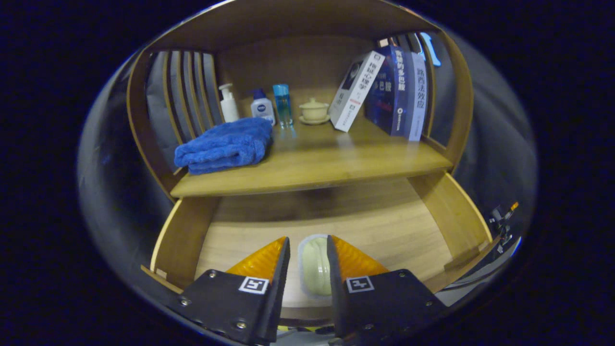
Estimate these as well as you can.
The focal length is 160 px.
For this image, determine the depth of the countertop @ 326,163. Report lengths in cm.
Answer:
about 23.9 cm
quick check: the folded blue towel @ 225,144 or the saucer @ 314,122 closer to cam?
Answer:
the folded blue towel
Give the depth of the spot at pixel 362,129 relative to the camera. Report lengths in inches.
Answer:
about 14.2 in
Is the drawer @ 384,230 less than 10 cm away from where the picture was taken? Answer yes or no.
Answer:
no
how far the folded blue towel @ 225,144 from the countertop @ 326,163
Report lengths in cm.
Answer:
about 16.6 cm
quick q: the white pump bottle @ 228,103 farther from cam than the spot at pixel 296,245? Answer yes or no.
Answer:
yes
